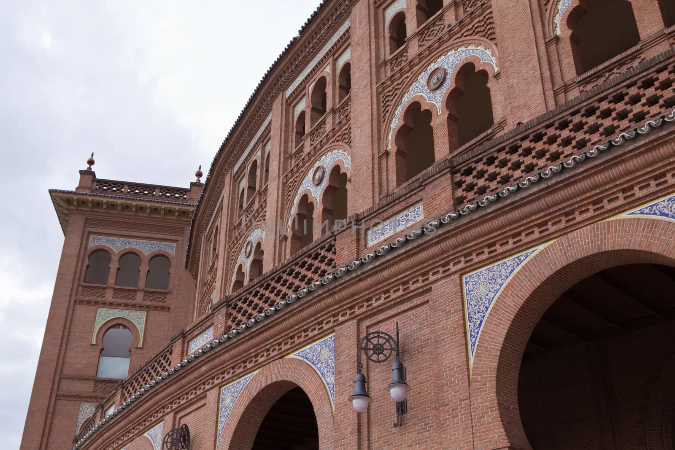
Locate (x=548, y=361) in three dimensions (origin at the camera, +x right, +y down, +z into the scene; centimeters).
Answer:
(331, 214, 1130)

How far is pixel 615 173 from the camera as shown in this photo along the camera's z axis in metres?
7.05

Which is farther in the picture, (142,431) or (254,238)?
(254,238)

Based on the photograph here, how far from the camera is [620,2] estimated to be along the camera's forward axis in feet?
40.4

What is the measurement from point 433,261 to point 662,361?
393cm

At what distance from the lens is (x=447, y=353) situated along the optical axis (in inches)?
324

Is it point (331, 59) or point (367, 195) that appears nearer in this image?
point (367, 195)

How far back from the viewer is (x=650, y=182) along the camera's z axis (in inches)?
271

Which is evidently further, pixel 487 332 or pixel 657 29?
pixel 657 29

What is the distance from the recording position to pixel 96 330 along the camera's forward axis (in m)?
27.9

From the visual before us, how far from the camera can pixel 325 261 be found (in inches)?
434

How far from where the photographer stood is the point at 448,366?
816 cm

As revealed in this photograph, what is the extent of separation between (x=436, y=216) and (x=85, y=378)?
2147 centimetres

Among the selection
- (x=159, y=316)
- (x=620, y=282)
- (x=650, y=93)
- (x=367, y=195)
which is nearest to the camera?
(x=650, y=93)

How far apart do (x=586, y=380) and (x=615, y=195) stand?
4.52 meters

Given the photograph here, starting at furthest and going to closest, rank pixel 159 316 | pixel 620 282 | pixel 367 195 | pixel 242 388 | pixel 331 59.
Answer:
pixel 159 316
pixel 331 59
pixel 367 195
pixel 242 388
pixel 620 282

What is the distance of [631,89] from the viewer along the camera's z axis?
761 centimetres

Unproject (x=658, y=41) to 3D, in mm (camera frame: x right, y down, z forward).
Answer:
(4345, -2491, 9758)

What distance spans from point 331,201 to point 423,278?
7.13 meters

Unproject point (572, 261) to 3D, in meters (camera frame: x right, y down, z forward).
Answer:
(2.39, 0.37, 7.31)

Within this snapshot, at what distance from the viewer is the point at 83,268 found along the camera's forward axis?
2919cm

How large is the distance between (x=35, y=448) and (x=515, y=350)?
2245 centimetres

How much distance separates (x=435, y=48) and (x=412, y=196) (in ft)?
16.1
